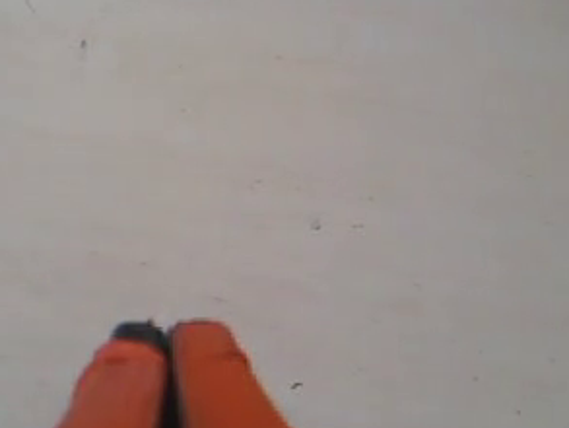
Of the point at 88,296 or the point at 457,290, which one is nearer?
the point at 88,296

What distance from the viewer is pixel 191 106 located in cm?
48.3

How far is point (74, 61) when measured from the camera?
1.647 ft

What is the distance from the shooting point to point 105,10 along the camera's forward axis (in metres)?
0.551

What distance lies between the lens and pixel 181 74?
0.506 m

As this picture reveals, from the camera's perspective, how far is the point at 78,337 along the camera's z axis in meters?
0.352

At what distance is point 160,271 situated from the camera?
0.386m

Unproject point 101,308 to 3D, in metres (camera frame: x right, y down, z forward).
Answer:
(-0.070, 0.036, 0.365)

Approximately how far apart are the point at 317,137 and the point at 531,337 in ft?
0.476

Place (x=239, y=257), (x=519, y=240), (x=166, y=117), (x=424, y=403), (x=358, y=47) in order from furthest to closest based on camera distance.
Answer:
(x=358, y=47) > (x=166, y=117) > (x=519, y=240) > (x=239, y=257) > (x=424, y=403)

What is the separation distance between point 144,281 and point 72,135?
0.347 ft

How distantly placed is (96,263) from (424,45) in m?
0.270

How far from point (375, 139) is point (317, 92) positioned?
0.047m

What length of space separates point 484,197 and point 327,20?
176mm

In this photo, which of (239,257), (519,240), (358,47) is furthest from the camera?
(358,47)

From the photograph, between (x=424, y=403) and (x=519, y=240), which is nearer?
(x=424, y=403)

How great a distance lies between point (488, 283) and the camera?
0.410m

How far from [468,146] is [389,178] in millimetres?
54

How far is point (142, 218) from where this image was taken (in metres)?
0.409

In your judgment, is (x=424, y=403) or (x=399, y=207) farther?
(x=399, y=207)

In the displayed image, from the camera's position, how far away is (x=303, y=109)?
19.47 inches

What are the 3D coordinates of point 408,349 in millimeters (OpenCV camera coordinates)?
(46, 50, 374)

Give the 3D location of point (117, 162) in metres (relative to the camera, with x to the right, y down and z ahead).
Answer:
(-0.077, -0.024, 0.437)
